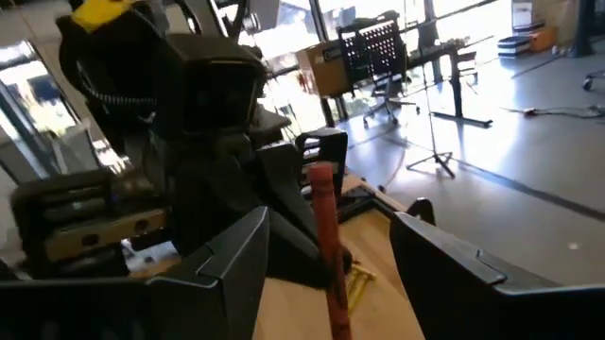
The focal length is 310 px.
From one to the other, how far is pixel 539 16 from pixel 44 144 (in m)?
6.07

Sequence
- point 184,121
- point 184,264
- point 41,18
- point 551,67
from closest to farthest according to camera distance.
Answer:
1. point 184,264
2. point 184,121
3. point 41,18
4. point 551,67

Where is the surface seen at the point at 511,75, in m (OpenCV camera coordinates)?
(2.609, -1.220, 3.895)

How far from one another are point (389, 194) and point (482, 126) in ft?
4.33

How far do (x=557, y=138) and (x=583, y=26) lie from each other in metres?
2.48

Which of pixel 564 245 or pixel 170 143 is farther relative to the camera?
pixel 564 245

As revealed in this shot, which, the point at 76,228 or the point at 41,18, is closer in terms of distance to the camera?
the point at 76,228

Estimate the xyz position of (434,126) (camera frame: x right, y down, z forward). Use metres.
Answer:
(1.324, -0.464, 3.213)

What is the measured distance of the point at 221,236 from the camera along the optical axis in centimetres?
8.0

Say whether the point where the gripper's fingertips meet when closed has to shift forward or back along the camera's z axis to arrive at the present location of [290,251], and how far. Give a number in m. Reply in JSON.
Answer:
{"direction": "forward", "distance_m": 0.019}

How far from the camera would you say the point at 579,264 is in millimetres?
1350

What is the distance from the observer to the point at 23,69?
2.59 m

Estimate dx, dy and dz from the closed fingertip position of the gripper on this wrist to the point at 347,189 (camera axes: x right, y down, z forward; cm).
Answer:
(8.9, 3.0, 67.0)

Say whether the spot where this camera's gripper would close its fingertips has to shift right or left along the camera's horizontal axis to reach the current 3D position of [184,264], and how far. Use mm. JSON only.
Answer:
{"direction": "left", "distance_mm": 37}

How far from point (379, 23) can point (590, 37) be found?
3386 mm

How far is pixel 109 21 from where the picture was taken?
0.17 metres

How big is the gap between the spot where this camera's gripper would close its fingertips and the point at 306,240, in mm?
26

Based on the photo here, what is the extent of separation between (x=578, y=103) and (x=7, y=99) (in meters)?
4.99

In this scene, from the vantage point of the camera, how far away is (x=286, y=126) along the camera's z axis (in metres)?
1.00

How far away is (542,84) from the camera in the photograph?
3331mm

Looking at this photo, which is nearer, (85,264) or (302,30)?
(85,264)

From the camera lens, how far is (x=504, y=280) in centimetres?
6.2

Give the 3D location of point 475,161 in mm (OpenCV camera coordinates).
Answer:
(1288, -64, 2358)

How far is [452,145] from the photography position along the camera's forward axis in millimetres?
2700

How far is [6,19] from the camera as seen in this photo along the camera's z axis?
8.114 ft

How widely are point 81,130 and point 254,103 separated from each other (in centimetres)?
189.2

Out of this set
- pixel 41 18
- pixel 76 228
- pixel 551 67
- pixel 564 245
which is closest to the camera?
pixel 76 228
